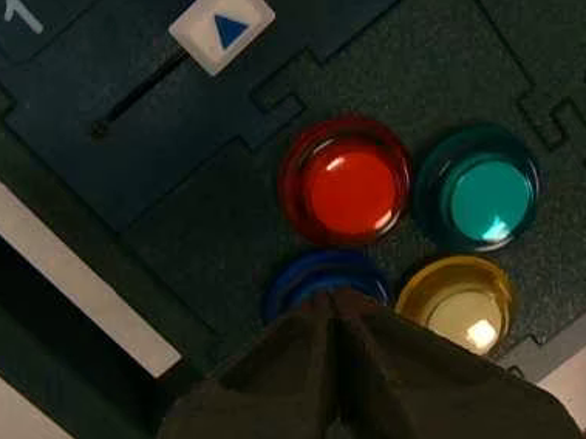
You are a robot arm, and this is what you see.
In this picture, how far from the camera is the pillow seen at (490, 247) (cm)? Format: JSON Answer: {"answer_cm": null}
